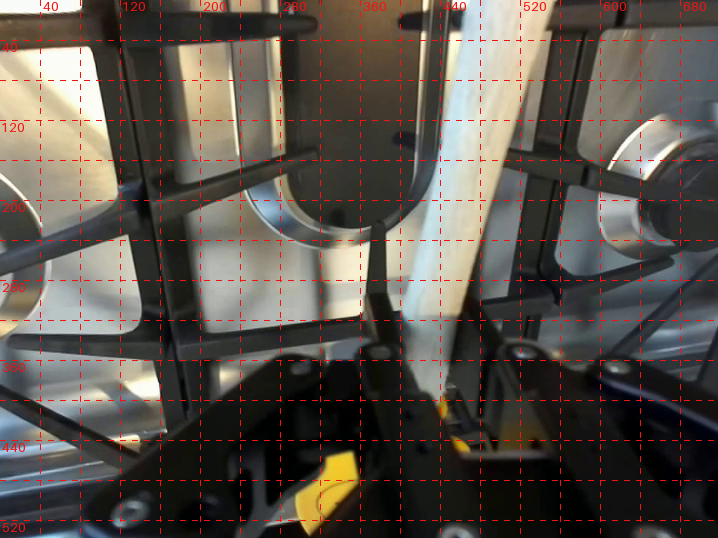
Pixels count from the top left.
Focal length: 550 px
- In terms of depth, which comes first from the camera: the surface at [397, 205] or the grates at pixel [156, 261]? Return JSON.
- {"answer": "grates at pixel [156, 261]"}
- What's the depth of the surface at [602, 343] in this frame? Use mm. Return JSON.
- {"answer_mm": 454}
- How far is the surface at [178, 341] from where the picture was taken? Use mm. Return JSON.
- {"answer_mm": 273}
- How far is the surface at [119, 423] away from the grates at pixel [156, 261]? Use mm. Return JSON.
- {"answer_mm": 150}
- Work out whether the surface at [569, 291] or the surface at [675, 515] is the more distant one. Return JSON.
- {"answer": "surface at [569, 291]"}
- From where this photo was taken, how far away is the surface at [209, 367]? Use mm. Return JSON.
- {"answer_mm": 312}
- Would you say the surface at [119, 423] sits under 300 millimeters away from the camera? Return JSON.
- {"answer": false}
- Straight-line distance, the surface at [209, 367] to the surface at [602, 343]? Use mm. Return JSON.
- {"answer_mm": 313}
